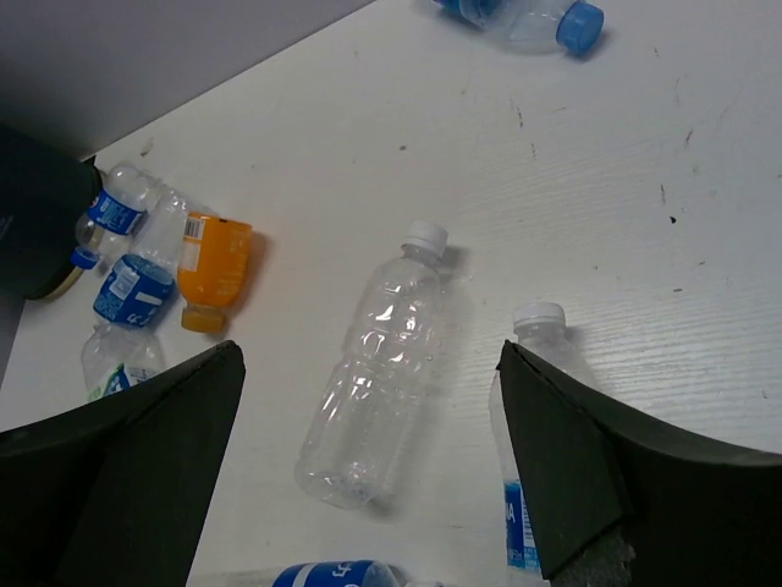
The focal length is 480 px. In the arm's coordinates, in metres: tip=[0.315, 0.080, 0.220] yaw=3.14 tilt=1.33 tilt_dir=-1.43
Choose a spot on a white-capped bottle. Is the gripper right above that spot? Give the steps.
White-capped bottle: at (375, 384)
Where the gripper would land: (543, 432)
Offset right in the picture ~ -0.105 m
Offset up in the picture ~ 0.036 m
Picture right, in the arm's axes = (cos(yaw), sin(yaw)) = (cos(3.14), sin(3.14)) = (-1.000, 0.002)
Picture up, in the arm's axes = (-sin(yaw), cos(yaw)) = (-0.002, -1.000)
Move = offset right * picture right + offset up * picture up = -0.105 * (-1.000, 0.002) + 0.036 * (-0.002, -1.000) = (0.105, -0.036) m
Goal = tip + move = (0.315, 0.080) + (0.105, -0.036) = (0.420, 0.044) m
Length of the move = sqrt(0.105**2 + (-0.036)**2) = 0.111 m
Lined up (within 0.02 m)? 0.111 >= 0.02, so no
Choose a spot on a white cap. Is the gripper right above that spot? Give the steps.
White cap: at (424, 235)
Where the gripper would land: (543, 432)
Offset right in the picture ~ -0.060 m
Offset up in the picture ~ 0.142 m
Picture right, in the arm's axes = (cos(yaw), sin(yaw)) = (cos(3.14), sin(3.14)) = (-1.000, 0.002)
Picture up, in the arm's axes = (-sin(yaw), cos(yaw)) = (-0.002, -1.000)
Move = offset right * picture right + offset up * picture up = -0.060 * (-1.000, 0.002) + 0.142 * (-0.002, -1.000) = (0.060, -0.142) m
Goal = tip + move = (0.315, 0.080) + (0.060, -0.142) = (0.375, -0.062) m
Length of the move = sqrt(0.060**2 + (-0.142)**2) = 0.154 m
Lined up (within 0.02 m)? 0.154 >= 0.02, so no
